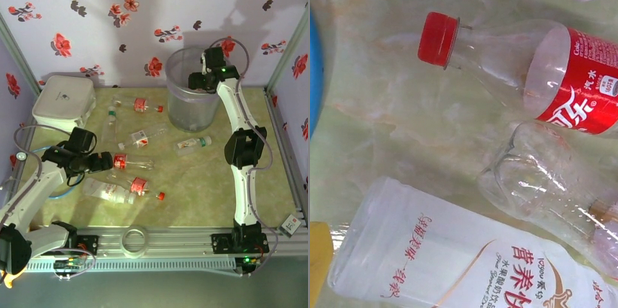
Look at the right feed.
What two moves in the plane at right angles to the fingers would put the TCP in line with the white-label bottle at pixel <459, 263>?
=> left by 0.01 meters, down by 0.07 meters
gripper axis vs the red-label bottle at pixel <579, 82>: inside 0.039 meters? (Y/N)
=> N
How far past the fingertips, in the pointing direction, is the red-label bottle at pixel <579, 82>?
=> 0.09 meters
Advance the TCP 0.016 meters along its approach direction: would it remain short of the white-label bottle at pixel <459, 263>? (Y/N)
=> Y
